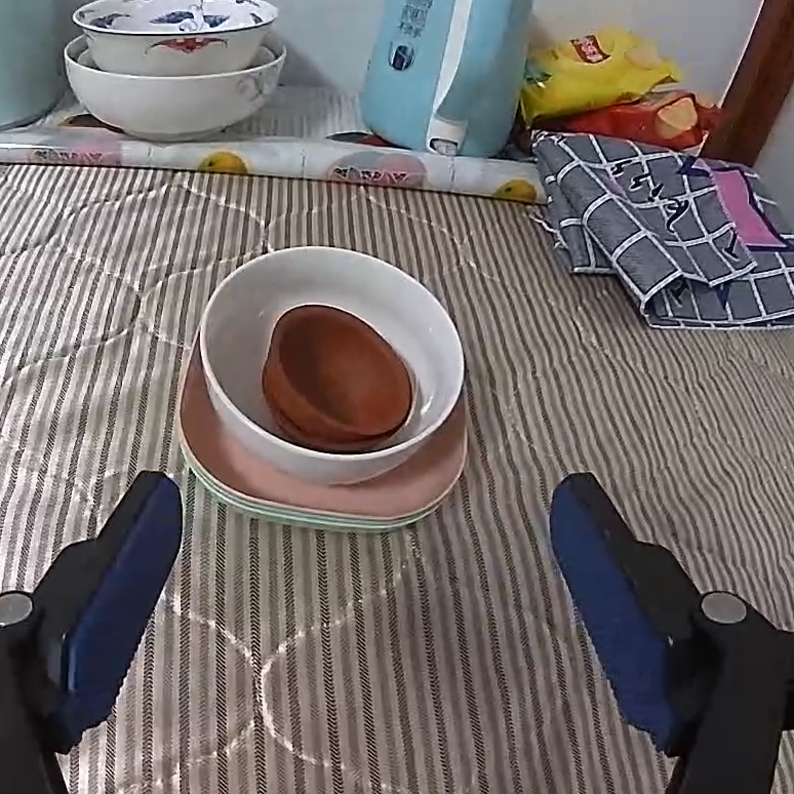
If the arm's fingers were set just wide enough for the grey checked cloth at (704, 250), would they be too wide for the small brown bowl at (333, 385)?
Yes.
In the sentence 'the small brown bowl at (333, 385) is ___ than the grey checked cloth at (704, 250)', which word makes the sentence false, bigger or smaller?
Bigger.
